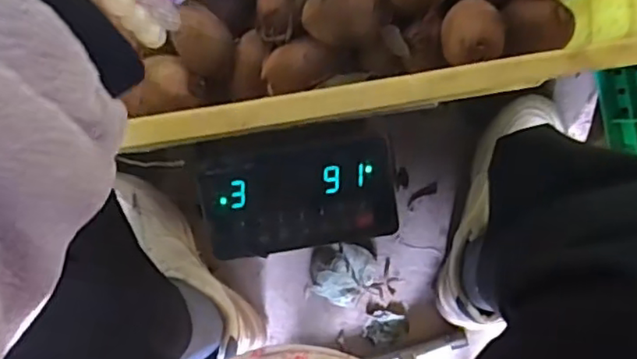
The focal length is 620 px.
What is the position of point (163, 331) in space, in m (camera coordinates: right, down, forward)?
(-0.106, 0.106, 0.438)

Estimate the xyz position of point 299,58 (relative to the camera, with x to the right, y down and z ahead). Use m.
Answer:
(-0.012, -0.092, 0.485)

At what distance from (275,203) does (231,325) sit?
139 millimetres

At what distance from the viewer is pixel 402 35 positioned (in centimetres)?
45.1

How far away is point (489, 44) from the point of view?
0.40 meters

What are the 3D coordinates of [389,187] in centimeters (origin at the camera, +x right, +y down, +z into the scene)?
(7.4, 0.9, 62.1)

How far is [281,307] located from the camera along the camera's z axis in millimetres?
735

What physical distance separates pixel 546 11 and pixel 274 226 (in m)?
0.33

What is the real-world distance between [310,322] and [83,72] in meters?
0.56

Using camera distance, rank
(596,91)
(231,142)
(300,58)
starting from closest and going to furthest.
1. (300,58)
2. (231,142)
3. (596,91)

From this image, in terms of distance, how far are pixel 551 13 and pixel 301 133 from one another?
0.27 metres

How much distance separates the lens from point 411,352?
717mm

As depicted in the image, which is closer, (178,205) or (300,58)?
(300,58)

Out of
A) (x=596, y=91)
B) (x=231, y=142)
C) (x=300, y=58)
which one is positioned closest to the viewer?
(x=300, y=58)

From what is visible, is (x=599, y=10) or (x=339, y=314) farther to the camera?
(x=339, y=314)

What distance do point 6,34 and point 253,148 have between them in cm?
41.5

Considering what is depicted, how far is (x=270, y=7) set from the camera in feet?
1.61

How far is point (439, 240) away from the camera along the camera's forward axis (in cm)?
71.1

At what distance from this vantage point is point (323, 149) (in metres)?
0.61

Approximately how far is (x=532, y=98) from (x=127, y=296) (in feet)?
1.52

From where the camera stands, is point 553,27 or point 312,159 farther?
point 312,159

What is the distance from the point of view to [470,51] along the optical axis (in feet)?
1.34

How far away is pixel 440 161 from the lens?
27.90 inches
